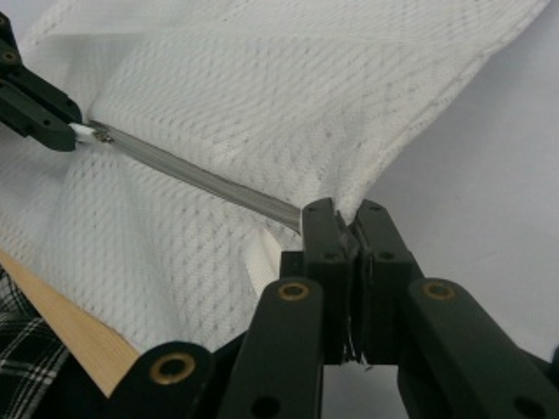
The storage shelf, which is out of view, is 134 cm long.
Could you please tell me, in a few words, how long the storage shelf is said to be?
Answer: 134 cm long
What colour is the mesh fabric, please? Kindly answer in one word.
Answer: White
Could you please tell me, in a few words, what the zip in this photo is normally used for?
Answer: Opening and closing fabric
What's the spatial distance between the zipper @ (203, 180) and the spot at pixel (360, 381) in meters?
Answer: Around 0.111 meters
Checking: how far is the spot at pixel (420, 231) from the spot at pixel (154, 164) in meters?
Answer: Around 0.142 meters
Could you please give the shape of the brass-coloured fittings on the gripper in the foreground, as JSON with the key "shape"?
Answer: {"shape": "ring"}
quick q: the spot at pixel (2, 51) under 0.14 meters from the cam?
Answer: No
Between the spot at pixel (121, 350) and the spot at pixel (21, 274), what's closest to the camera?
Answer: The spot at pixel (121, 350)
